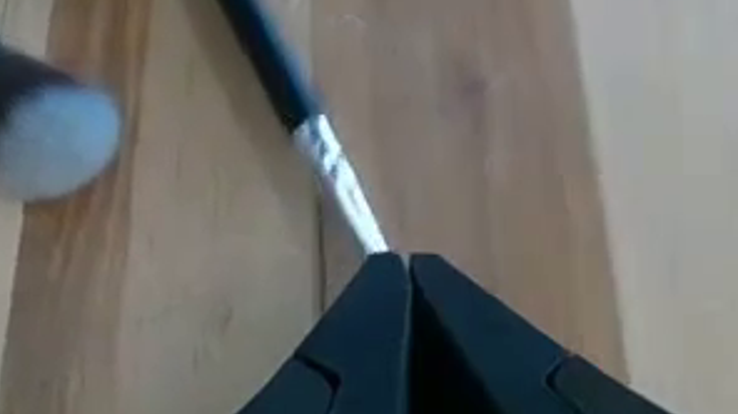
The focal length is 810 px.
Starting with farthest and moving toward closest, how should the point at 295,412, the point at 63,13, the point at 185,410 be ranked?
the point at 63,13
the point at 185,410
the point at 295,412

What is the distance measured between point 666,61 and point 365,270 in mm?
71

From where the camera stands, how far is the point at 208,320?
119mm

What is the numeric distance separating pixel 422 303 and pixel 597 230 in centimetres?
4.6

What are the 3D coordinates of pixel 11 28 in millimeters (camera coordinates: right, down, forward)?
(-62, -31, 136)

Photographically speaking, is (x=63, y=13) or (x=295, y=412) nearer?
(x=295, y=412)

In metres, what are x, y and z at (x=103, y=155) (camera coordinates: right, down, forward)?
(-0.041, -0.008, 0.123)

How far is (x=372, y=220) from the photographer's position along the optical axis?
12.5 cm

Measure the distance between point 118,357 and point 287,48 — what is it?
5.6 centimetres

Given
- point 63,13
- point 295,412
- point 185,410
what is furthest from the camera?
point 63,13

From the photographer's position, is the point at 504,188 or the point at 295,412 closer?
the point at 295,412

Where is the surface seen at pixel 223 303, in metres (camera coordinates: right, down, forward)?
(-0.022, 0.014, 0.120)

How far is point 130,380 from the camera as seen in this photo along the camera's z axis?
0.380 feet

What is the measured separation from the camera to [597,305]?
0.121 metres

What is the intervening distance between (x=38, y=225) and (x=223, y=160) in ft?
0.098

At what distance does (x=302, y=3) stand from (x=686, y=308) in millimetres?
79

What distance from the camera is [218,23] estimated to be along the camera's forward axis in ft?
0.450

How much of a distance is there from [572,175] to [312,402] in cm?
7.5

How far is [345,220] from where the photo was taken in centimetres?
12.5

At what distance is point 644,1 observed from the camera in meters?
0.141

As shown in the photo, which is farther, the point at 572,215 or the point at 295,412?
the point at 572,215

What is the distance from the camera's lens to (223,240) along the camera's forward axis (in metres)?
0.123

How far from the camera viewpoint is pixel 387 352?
0.077 metres
